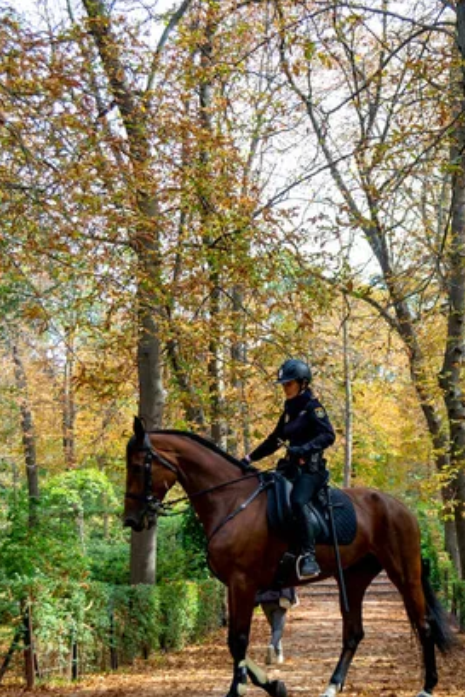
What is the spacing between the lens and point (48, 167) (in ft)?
36.1

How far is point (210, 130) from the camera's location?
15.5 meters

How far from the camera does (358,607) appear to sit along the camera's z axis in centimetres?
1010

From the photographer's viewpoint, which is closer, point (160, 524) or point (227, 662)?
point (227, 662)

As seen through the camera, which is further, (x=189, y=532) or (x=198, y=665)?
(x=189, y=532)

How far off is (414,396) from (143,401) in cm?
1153

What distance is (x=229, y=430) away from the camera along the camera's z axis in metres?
25.4

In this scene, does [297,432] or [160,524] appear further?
[160,524]

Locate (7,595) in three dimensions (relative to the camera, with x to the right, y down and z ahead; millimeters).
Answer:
(-2614, 2868, 11549)

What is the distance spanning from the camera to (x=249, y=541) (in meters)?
9.01

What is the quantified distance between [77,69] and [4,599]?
20.6ft

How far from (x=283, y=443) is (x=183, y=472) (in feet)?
3.29

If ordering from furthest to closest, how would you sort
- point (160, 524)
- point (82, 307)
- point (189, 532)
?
point (160, 524) > point (189, 532) > point (82, 307)

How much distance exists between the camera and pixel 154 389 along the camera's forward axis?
1669 centimetres

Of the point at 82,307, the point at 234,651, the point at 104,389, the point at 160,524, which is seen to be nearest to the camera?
the point at 234,651

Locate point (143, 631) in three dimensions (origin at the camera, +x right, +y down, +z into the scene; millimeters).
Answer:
(-1372, 4389, 15385)

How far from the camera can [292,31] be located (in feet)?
40.1

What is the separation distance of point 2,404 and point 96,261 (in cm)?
1635

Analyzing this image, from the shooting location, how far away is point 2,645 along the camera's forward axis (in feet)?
37.6

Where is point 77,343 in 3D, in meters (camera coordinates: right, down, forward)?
(-3.78, -0.13, 23.78)

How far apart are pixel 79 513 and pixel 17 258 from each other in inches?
388

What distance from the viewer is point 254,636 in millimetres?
20081

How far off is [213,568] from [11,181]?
5.31 meters
